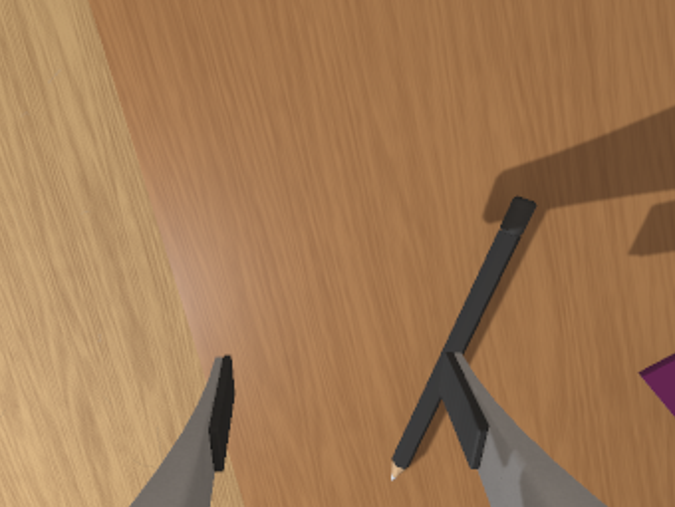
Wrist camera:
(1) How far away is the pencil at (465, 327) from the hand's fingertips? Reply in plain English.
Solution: Around 6.9 centimetres, I'd say.
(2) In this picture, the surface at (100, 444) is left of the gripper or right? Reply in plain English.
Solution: Left.
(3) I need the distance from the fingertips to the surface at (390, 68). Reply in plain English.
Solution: Close to 11.2 centimetres.
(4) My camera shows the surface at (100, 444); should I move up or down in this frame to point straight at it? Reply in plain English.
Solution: The answer is down.
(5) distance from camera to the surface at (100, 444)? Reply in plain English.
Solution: 25.8 centimetres.
